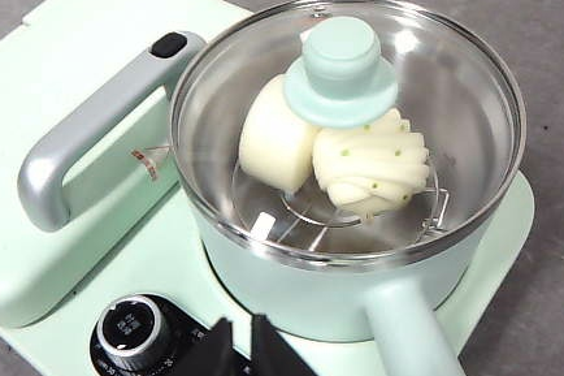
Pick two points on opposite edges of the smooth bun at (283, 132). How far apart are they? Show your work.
Physical span ≈ 3.7 cm
Opposite edges: (247, 117), (313, 145)
Apparent span = sqrt((313 - 247)^2 + (145 - 117)^2) = 72 px
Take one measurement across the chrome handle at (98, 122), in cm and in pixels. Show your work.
Physical span ≈ 12.8 cm
Opposite edges: (27, 212), (169, 33)
Apparent span = sqrt((169 - 27)^2 + (212 - 33)^2) = 228 px
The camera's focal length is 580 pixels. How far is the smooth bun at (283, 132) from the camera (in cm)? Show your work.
Depth = focal length * physical span / apparent span = 580 * 3.7 / 72 = 29.8 cm
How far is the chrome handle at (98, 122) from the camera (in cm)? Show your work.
Depth = focal length * physical span / apparent span = 580 * 12.8 / 228 = 32.6 cm
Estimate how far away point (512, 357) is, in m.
0.340
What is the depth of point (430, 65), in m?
0.285
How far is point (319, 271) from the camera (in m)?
0.234
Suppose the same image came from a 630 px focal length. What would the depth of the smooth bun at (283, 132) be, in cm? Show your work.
Depth = focal length * physical span / apparent span = 630 * 3.7 / 72 = 32.4 cm
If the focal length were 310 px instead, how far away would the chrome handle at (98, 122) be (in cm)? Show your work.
Depth = focal length * physical span / apparent span = 310 * 12.8 / 228 = 17.4 cm
